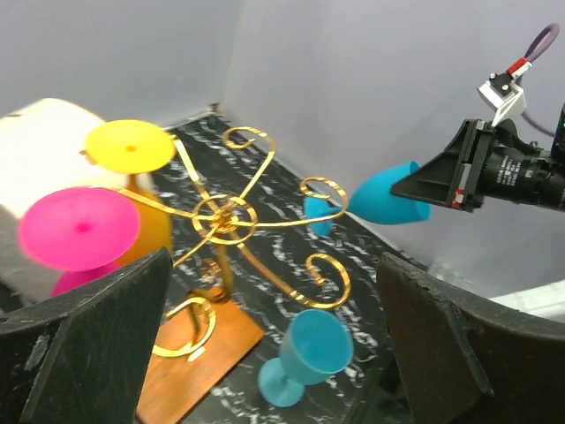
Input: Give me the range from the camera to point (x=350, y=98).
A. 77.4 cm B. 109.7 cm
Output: A
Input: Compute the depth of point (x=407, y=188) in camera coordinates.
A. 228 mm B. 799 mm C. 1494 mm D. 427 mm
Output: D
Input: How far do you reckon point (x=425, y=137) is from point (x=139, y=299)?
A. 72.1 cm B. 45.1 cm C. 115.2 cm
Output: A
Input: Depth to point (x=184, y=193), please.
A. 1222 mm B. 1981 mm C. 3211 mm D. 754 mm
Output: D
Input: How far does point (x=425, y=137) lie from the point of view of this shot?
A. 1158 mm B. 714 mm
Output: B
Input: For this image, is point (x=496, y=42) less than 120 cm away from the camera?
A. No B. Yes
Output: B
